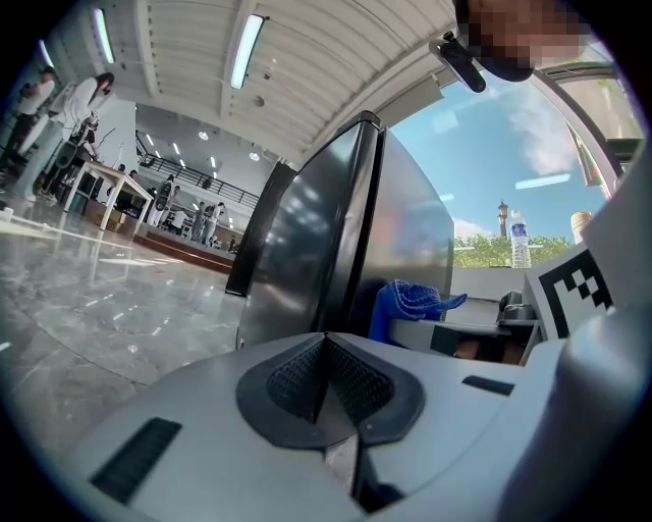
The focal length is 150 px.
Measured from the camera, the closer of the surface at (368, 190) and the surface at (401, 257) is the surface at (368, 190).
Measured from the camera, the closer of the surface at (257, 136) and the surface at (371, 331) is the surface at (371, 331).
Measured from the camera, the closer of the surface at (376, 334) and the surface at (375, 150) is the surface at (376, 334).
